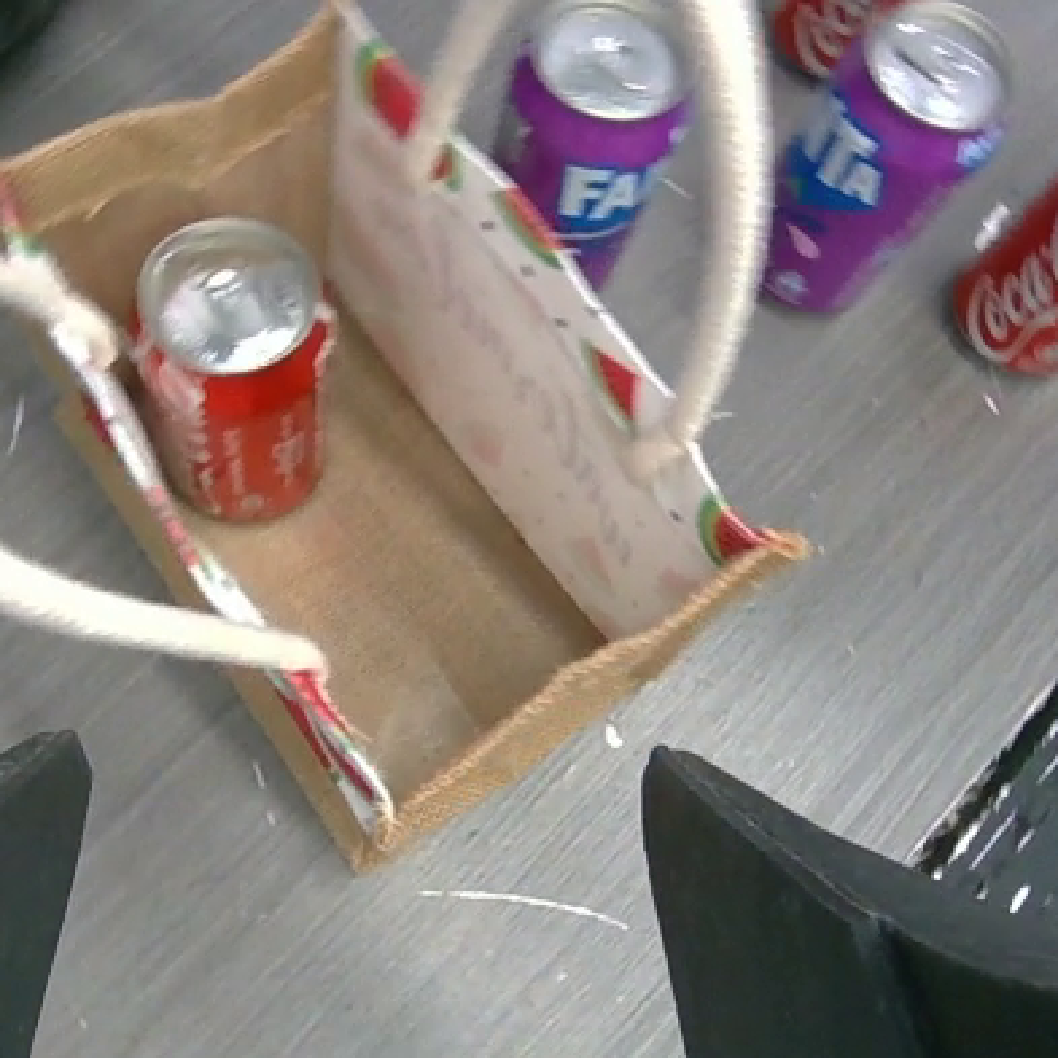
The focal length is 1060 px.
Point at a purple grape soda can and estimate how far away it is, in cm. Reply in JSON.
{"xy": [905, 122], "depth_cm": 36.0}
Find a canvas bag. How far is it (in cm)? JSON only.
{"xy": [518, 539], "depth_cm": 42.6}
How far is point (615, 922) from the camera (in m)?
0.40
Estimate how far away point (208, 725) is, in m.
0.40
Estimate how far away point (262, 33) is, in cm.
48.3
